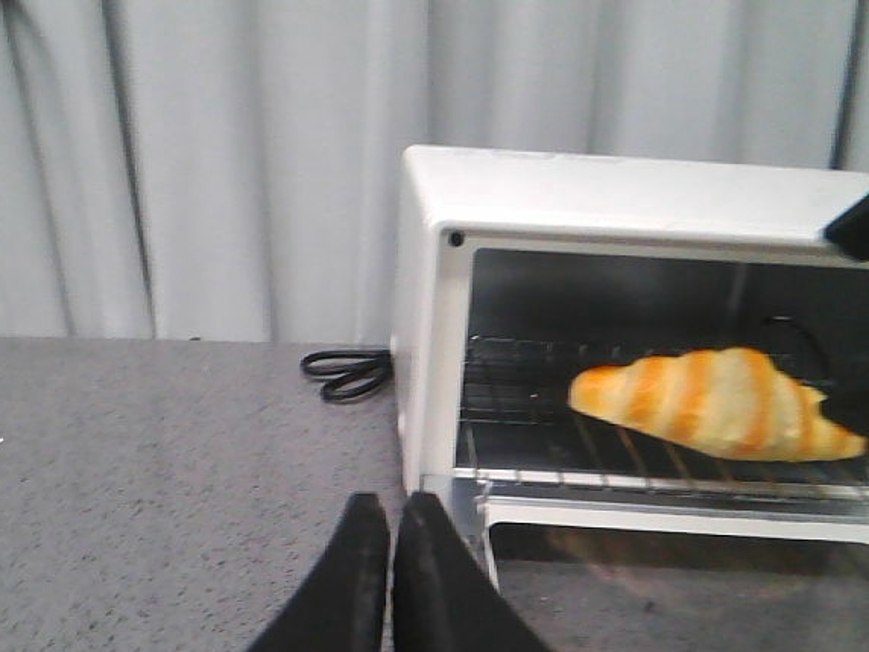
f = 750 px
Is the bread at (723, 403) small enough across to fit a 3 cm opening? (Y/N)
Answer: N
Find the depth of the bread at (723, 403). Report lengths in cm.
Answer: 39.2 cm
